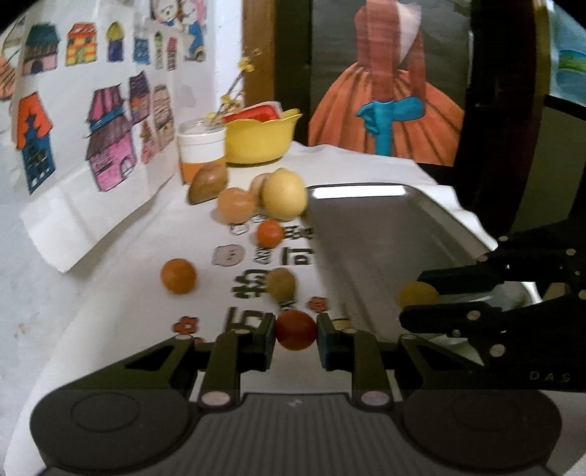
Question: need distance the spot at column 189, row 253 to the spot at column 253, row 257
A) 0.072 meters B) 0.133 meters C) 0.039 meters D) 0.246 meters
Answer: A

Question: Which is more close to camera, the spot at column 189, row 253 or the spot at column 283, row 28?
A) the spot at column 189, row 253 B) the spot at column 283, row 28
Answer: A

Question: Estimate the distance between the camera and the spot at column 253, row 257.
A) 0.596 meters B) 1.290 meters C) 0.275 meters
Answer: C

